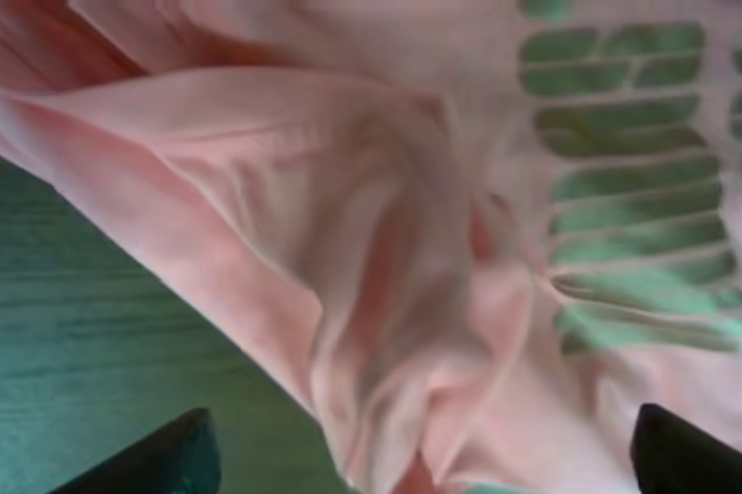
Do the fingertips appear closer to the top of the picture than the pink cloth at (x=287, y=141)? No.
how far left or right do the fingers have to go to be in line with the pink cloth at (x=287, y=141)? Left: 1.5 inches.
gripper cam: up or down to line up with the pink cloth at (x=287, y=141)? Up.
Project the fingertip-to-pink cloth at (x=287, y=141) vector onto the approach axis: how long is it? 2.5 inches.
